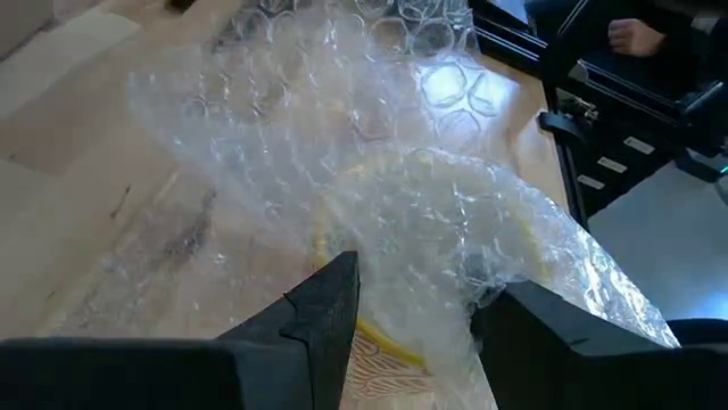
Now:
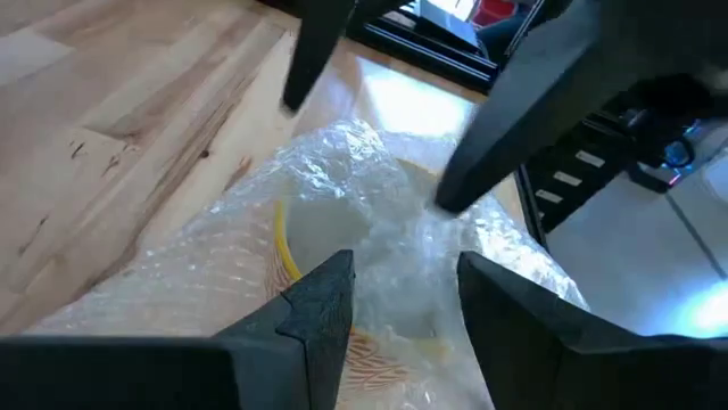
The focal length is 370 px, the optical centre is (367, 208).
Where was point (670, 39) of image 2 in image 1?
moved
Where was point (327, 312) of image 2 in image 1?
on the gripper
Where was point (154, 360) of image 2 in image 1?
on the gripper
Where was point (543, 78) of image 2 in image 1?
moved
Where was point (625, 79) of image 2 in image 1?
moved
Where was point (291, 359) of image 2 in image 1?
on the gripper
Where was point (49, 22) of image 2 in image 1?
out of view
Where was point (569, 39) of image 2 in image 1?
moved
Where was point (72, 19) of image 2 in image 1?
out of view
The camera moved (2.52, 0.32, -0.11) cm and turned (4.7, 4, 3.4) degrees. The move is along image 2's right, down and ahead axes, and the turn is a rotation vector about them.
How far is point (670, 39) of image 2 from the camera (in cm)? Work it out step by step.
Match in image 1: it moved, so can't triangulate
Depth by eye: about 8.8 cm
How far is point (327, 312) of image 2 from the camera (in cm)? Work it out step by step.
Match in image 1: it moves with the camera, so can't triangulate
Depth by eye: about 7.1 cm
